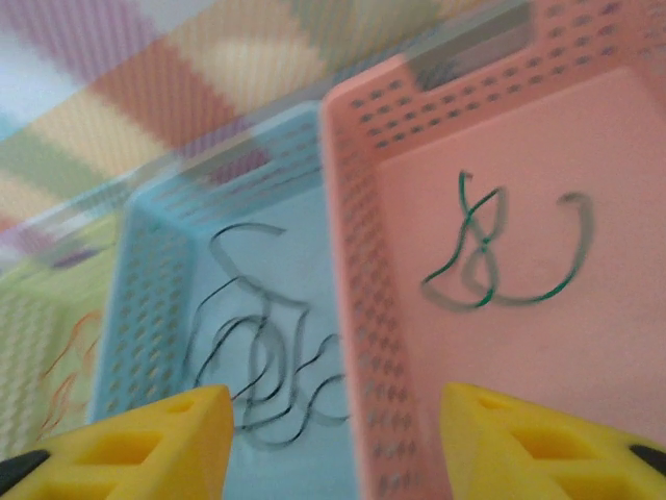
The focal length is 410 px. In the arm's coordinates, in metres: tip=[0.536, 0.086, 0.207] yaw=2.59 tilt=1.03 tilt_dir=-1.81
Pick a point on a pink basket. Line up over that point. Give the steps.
Pink basket: at (614, 344)
Where the gripper would land: (480, 445)
Error right in the picture ≈ 0.081 m
Error up in the picture ≈ 0.048 m
Picture right, in the arm's axes = (cos(yaw), sin(yaw)) = (cos(2.59), sin(2.59)) = (-0.852, 0.524)
Picture up, in the arm's axes = (-sin(yaw), cos(yaw)) = (-0.524, -0.852)
Move = error right × picture right + error up × picture up = 0.081 × (-0.852, 0.524) + 0.048 × (-0.524, -0.852) = (-0.094, 0.002) m
New position = tip + move = (0.536, 0.086) + (-0.094, 0.002) = (0.442, 0.088) m
Distance to move = √((-0.094)² + 0.002²) = 0.094 m
Lined up before the move (within 0.02 m)? 0.094 ≥ 0.02, so no
